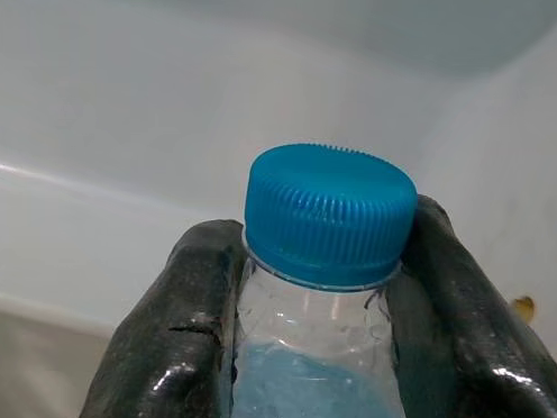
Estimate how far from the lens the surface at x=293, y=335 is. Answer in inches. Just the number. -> 3.1
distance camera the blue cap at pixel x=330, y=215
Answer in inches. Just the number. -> 2.7
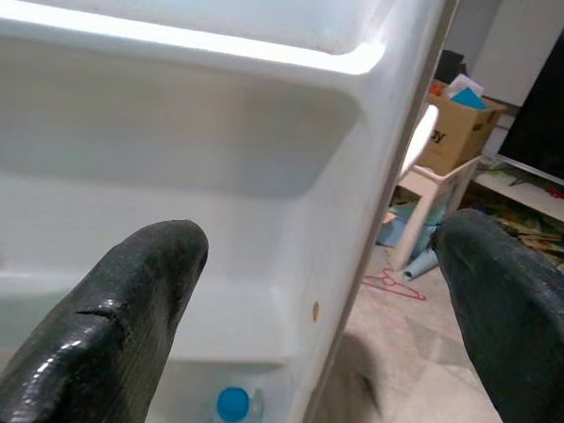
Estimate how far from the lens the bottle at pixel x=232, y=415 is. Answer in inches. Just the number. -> 13.7
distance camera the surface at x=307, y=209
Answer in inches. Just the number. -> 10.4
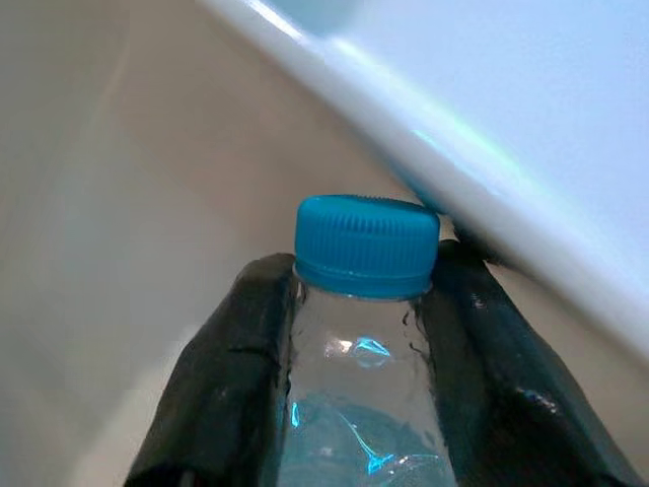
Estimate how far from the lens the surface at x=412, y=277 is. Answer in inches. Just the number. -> 2.9
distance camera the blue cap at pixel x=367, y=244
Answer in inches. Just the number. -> 2.8
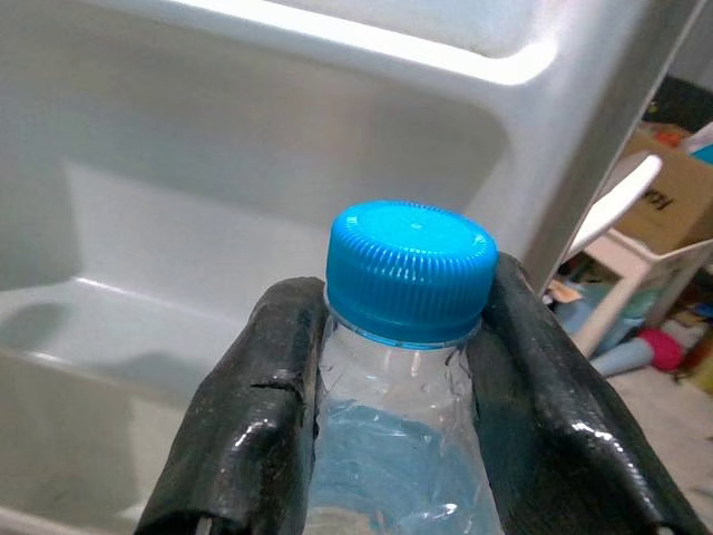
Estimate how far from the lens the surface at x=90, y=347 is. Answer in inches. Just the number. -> 10.3
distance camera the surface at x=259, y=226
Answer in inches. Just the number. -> 9.5
